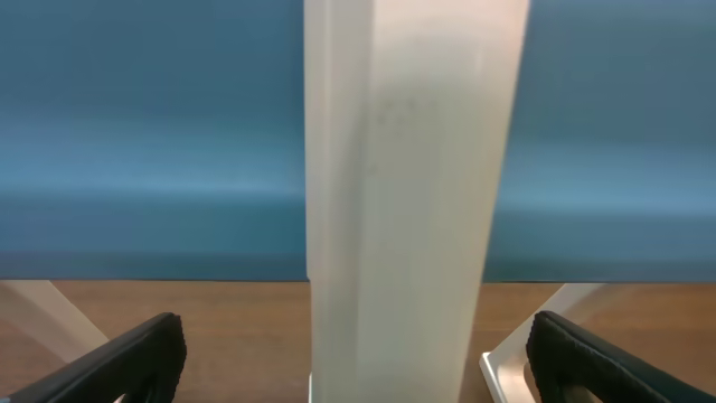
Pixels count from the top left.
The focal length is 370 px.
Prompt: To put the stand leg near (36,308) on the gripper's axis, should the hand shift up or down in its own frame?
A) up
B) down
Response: B

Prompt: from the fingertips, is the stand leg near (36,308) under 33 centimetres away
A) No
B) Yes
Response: B

